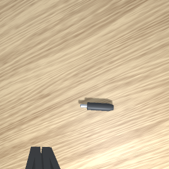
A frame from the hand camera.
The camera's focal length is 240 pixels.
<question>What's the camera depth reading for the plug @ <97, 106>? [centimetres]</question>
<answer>40cm</answer>
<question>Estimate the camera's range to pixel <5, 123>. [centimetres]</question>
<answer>41cm</answer>
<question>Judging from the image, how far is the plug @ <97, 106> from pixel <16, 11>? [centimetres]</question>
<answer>19cm</answer>
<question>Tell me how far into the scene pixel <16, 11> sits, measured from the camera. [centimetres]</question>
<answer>36cm</answer>
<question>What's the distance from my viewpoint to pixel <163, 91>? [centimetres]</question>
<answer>42cm</answer>
